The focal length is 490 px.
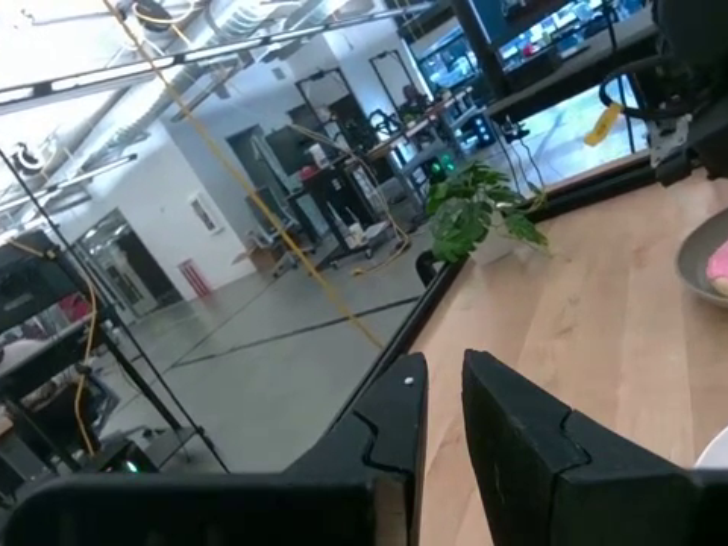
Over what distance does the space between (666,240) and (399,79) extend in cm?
468.2

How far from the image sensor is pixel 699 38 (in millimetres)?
297

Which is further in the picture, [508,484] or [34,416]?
[34,416]

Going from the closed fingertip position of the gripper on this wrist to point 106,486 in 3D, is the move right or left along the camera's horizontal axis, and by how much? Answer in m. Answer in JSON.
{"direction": "left", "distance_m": 0.035}

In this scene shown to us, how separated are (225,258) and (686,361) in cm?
502.5

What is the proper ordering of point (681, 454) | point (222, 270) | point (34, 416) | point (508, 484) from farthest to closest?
point (222, 270)
point (34, 416)
point (681, 454)
point (508, 484)

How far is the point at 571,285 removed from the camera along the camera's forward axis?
1.715ft

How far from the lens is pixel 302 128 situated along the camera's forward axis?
466.8 cm

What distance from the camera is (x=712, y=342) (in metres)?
0.335

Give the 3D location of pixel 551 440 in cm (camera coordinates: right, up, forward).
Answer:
(2.5, -2.2, 6.3)

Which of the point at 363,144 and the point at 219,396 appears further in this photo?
the point at 363,144

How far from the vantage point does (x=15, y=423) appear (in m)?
1.789

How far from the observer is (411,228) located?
4296mm

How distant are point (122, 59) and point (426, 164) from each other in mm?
2660

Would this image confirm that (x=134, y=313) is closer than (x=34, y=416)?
No

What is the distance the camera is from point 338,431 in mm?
68

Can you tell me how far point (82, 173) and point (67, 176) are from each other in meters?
0.128

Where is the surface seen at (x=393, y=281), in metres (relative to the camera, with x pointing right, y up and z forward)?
(0.215, -0.060, 3.477)

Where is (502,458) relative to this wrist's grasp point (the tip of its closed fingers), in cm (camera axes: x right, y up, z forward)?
(0.5, -0.9, -3.3)

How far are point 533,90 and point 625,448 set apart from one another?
1157mm

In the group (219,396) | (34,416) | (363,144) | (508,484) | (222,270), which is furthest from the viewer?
(222,270)

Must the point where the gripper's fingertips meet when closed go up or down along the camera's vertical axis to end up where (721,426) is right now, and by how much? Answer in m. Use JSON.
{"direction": "down", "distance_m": 0.071}

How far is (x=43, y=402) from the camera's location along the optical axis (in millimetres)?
1961

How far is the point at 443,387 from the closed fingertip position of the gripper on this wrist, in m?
0.389

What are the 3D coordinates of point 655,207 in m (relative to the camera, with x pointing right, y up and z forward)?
(0.358, 0.081, 0.579)

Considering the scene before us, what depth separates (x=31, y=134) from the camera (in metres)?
4.341

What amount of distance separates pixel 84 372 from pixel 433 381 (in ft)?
6.630
